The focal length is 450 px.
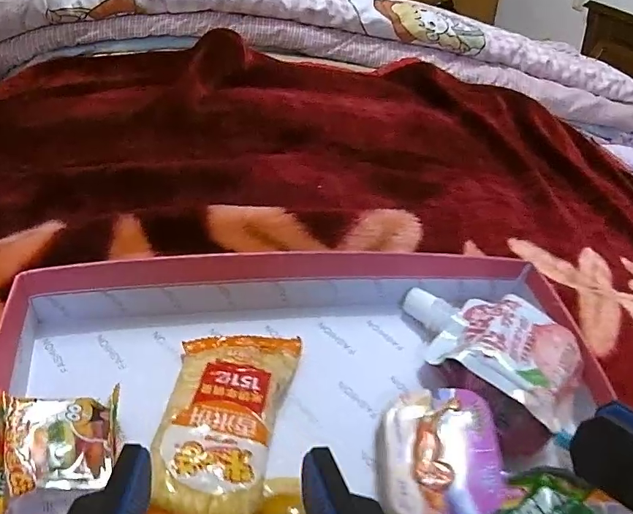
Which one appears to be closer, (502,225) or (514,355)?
(514,355)

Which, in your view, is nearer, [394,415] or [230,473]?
[230,473]

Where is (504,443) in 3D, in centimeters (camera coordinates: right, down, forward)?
(8.8, 7.7, 17.7)

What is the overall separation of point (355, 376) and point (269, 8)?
0.84 meters

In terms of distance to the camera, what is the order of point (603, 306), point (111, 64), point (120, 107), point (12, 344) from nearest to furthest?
1. point (12, 344)
2. point (603, 306)
3. point (120, 107)
4. point (111, 64)

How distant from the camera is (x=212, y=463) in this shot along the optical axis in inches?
4.97

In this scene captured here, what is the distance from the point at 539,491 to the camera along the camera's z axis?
14.3 centimetres

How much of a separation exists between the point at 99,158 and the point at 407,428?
0.32 meters

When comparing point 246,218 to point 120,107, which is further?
point 120,107

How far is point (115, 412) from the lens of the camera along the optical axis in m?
0.14

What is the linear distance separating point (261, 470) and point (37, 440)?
77mm

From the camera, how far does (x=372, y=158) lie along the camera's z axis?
436 millimetres

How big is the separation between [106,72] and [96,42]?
0.27 m

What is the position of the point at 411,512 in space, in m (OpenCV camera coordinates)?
(0.037, 0.087, 0.138)

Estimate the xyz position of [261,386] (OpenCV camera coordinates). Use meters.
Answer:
(-0.020, 0.047, 0.159)

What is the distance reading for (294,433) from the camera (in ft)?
0.56

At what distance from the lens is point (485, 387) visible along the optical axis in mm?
180

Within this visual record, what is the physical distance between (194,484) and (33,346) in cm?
11.2

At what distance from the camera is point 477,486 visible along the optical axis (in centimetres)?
14.6

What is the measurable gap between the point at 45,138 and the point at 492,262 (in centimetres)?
41.0

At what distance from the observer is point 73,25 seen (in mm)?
735

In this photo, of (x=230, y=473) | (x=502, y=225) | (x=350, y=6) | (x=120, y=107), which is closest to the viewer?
(x=230, y=473)

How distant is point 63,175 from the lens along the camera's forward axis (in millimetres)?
295
